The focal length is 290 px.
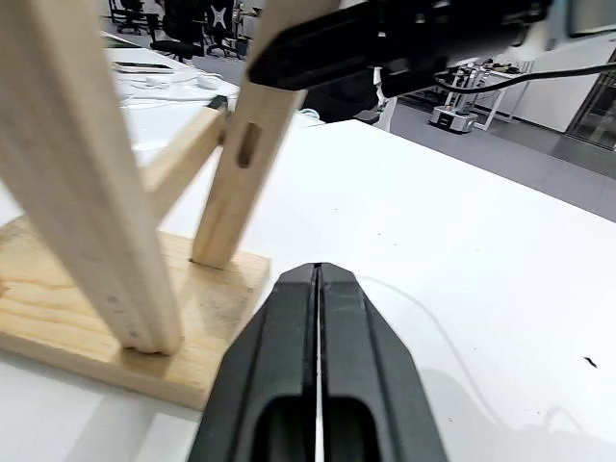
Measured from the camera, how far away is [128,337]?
175 mm

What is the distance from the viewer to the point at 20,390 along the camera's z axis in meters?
0.185

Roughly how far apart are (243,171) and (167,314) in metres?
0.106

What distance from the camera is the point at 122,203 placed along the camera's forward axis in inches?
3.92

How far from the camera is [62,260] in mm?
120

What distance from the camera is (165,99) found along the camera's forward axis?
2.305ft

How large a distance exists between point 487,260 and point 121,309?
395mm

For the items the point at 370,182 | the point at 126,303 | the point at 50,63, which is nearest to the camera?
the point at 50,63

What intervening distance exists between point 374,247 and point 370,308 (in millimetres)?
299

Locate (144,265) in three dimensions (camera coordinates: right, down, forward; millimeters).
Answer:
(-74, 6, 127)

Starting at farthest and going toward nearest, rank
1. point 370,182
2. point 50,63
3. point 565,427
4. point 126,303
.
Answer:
1. point 370,182
2. point 565,427
3. point 126,303
4. point 50,63

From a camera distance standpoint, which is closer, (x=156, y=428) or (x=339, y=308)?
(x=339, y=308)

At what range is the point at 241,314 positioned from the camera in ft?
0.762

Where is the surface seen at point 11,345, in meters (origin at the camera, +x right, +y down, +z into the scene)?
(-0.205, 0.063, 0.194)

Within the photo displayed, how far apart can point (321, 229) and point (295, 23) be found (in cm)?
24.4

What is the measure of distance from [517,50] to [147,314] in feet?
0.762

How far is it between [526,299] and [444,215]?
174mm

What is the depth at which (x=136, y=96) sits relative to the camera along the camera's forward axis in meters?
0.689

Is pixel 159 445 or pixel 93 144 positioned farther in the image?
pixel 159 445

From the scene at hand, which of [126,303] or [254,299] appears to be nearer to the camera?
[126,303]

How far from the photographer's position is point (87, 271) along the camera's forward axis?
0.124 metres

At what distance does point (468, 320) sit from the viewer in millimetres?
291

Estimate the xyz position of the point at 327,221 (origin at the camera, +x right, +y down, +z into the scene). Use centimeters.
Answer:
(1.8, -4.0, 39.5)
